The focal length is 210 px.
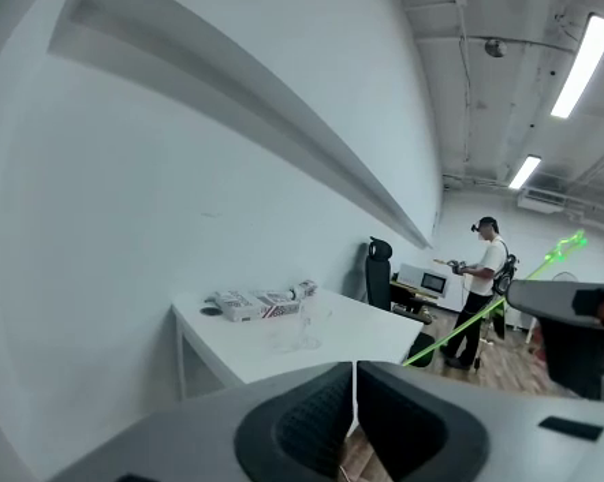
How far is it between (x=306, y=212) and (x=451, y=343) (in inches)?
95.85

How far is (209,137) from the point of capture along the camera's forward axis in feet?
2.063

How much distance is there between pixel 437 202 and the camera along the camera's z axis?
3700 millimetres

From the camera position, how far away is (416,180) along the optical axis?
198.8 centimetres

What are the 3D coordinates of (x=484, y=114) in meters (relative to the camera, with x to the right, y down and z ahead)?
(2.484, -1.942, 1.996)

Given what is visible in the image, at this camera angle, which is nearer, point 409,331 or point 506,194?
point 409,331

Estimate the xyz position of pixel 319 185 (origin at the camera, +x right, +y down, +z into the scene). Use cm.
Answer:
(8.4, -29.5, 107.3)

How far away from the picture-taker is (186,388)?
2.003ft

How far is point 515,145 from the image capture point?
7.041 ft

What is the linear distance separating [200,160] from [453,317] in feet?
15.955

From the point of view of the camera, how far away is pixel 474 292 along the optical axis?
176.3cm

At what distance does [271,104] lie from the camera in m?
0.733

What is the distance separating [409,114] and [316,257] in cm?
151.2

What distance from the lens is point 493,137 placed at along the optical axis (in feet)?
7.489

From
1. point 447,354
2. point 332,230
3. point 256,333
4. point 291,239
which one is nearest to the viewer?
point 256,333

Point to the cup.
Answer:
(304, 321)

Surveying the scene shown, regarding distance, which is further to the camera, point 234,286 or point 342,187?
point 342,187

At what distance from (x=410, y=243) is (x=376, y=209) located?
168.4 cm
